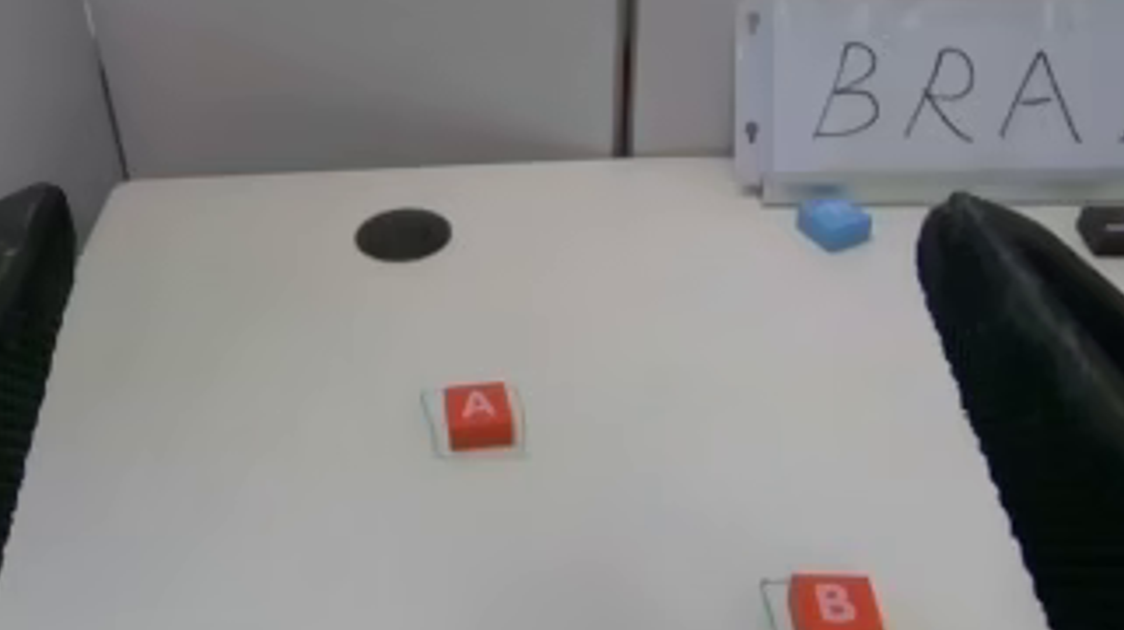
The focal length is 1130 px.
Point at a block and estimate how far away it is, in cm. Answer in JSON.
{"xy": [828, 600], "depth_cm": 43.5}
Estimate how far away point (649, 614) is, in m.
0.452
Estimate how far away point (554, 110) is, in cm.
73.6
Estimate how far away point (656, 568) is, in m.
0.472
